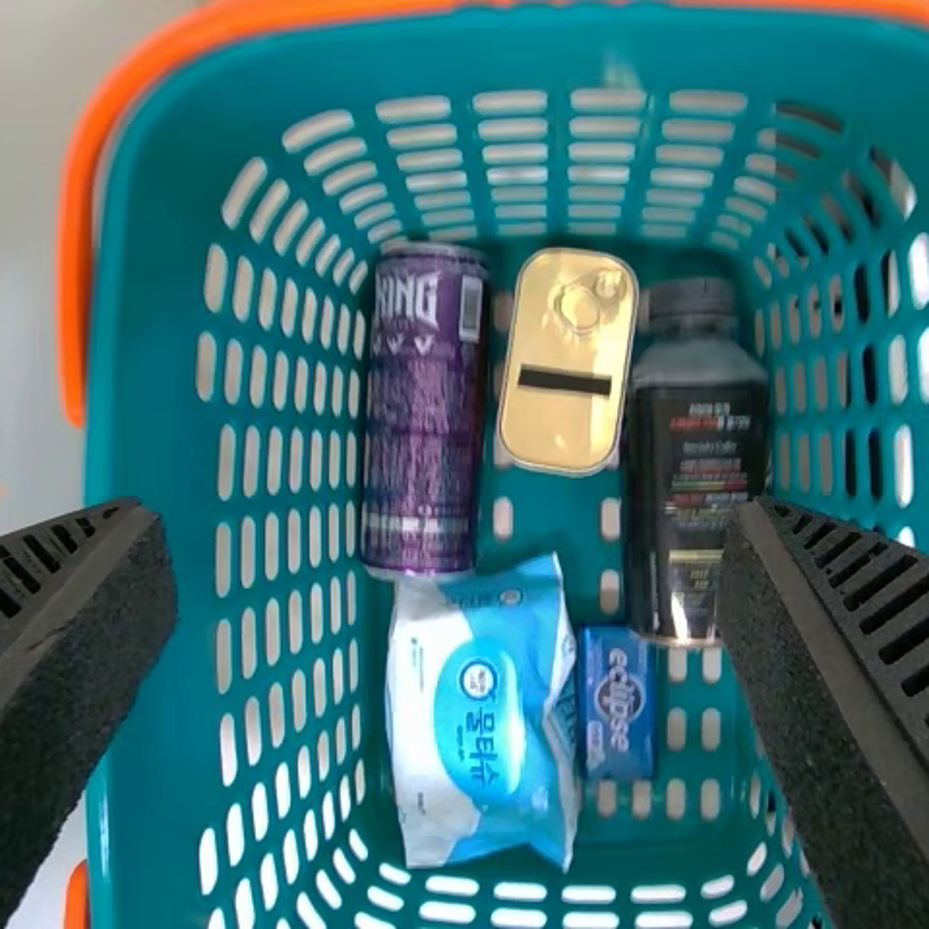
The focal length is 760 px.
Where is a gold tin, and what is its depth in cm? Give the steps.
Pixel: (568, 362)
Edge pixels: (551, 473), (582, 251)
Size in the image = √((582 − 551)² + (473 − 251)²) = 224 px
Actual size ≈ 10.4 cm
Depth = focal length × actual size ÷ size in the image = 760 × 10.4 ÷ 224 = 35.3 cm
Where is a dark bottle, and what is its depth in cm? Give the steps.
Pixel: (695, 465)
Edge pixels: (694, 277), (694, 647)
Size in the image = 647 − 277 = 370 px
Actual size ≈ 16.5 cm
Depth = focal length × actual size ÷ size in the image = 760 × 16.5 ÷ 370 = 33.9 cm
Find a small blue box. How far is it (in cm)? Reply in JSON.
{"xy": [616, 701], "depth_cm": 37.3}
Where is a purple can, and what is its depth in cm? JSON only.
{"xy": [422, 407], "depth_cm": 34.5}
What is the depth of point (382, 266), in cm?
35.3
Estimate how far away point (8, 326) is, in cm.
31.8
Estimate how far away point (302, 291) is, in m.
0.318
